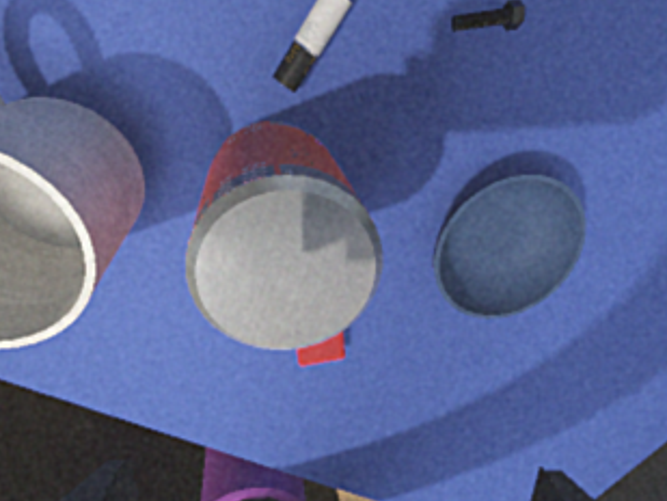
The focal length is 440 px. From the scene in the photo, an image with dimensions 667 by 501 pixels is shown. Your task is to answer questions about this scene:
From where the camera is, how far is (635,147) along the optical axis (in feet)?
0.953

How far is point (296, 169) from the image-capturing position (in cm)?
15.8

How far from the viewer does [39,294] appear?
206 millimetres

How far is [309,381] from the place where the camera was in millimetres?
331

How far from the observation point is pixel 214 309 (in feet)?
0.537

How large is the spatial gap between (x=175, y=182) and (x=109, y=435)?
21.71 inches

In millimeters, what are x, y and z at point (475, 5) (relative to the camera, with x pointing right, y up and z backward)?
(74, 128, -237)

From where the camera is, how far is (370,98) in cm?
24.8

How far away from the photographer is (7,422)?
56.7 centimetres

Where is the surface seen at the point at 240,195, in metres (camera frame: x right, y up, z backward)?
(-0.031, 0.018, -0.148)

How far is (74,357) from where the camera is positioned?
288 millimetres
